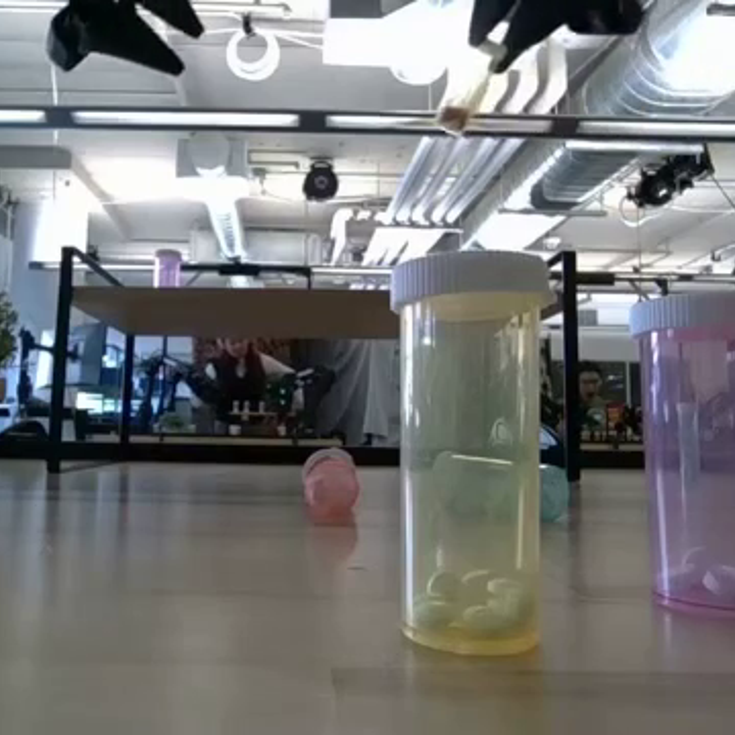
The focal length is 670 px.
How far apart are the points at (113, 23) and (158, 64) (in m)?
0.044
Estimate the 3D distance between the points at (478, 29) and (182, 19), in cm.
20.2
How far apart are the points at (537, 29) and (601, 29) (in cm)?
8.4
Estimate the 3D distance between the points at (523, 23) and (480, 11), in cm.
3.6
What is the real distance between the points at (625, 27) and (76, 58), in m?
0.420
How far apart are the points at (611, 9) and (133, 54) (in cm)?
35.1
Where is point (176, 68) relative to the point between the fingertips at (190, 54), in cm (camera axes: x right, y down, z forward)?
-1.3, 0.3, 1.7
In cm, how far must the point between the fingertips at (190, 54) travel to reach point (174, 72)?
2.2
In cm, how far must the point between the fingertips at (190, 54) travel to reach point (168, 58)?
2.5
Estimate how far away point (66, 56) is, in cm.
52.8
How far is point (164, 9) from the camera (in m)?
0.458
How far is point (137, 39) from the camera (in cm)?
51.0
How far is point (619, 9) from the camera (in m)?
0.452
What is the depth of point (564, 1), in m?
0.431
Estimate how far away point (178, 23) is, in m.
0.467
